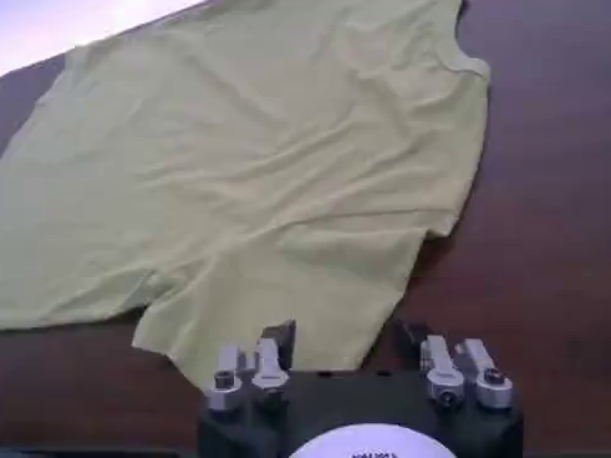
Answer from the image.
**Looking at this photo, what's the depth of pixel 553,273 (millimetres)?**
Estimated at 213 mm.

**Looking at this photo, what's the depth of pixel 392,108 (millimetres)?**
Estimated at 319 mm.

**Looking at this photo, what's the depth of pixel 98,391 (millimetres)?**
Estimated at 276 mm.

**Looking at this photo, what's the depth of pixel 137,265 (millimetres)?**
Estimated at 324 mm.

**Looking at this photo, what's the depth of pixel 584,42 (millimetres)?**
Estimated at 292 mm.

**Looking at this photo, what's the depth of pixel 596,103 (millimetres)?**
Estimated at 260 mm.

